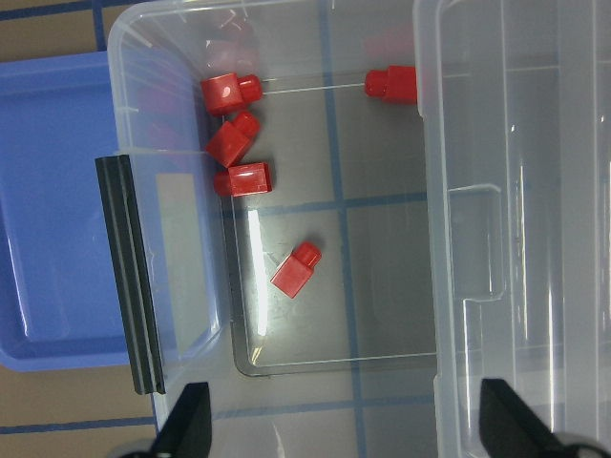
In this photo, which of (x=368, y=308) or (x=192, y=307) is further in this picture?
(x=368, y=308)

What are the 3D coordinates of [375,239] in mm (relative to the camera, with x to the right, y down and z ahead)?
(75, 10, 489)

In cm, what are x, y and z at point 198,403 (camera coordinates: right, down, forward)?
(-3.3, 5.1, 13.1)

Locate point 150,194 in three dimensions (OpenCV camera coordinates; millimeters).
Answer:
(-118, -27, 331)

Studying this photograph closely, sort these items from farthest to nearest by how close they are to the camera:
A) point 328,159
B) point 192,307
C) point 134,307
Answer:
point 328,159 → point 192,307 → point 134,307

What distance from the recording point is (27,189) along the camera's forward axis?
49.3cm

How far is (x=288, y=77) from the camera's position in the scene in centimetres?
46.6

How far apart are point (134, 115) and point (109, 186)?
0.182ft

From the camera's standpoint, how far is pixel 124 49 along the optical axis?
312 millimetres

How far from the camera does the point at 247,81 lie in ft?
1.453

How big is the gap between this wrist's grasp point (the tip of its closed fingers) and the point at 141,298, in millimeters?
207

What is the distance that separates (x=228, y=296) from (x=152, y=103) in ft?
0.757

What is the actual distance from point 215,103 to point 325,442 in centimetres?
40.0

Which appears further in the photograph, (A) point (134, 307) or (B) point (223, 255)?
(B) point (223, 255)

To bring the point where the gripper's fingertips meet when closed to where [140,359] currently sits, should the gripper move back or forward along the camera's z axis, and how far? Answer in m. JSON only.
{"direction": "forward", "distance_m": 0.163}

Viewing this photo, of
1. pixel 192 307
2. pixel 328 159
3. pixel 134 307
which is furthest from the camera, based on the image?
pixel 328 159

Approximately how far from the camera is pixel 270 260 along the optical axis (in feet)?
1.621

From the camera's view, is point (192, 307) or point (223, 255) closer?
point (192, 307)

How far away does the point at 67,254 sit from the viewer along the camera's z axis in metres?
0.502

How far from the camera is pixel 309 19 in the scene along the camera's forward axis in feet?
1.097

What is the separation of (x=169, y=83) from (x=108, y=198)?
5.13 inches

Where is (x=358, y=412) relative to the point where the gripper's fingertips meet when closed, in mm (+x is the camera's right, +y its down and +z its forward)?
(46, 154, 354)

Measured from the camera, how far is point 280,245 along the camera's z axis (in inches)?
19.36

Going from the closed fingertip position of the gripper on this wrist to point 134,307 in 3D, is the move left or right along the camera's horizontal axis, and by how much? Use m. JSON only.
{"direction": "left", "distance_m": 0.138}

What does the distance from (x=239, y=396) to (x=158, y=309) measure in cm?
23.3

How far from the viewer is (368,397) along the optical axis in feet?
1.679

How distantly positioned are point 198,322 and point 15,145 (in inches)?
11.57
